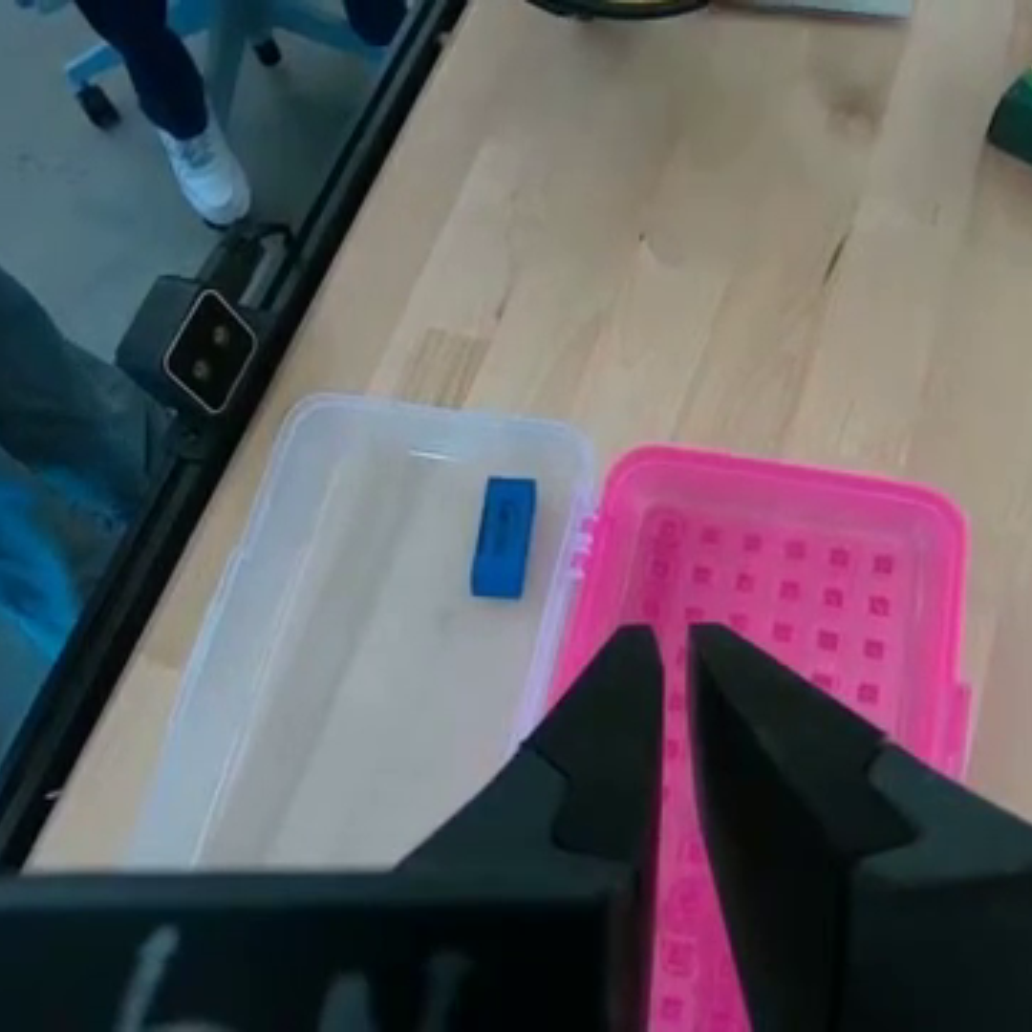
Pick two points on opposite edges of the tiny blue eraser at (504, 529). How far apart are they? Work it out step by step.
Real size ~ 5.0 cm
Opposite edges: (494, 598), (512, 479)
Size in the image = sqrt((512 - 494)**2 + (598 - 479)**2) = 120 px
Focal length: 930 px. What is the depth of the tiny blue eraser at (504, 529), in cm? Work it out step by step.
Distance = focal length * real size / size in the image = 930 * 5.0 / 120 = 38.8 cm
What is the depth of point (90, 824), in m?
0.364
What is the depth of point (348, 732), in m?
0.364
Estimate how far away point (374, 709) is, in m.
0.366
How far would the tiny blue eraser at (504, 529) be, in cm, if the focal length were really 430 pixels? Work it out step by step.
Distance = focal length * real size / size in the image = 430 * 5.0 / 120 = 17.9 cm
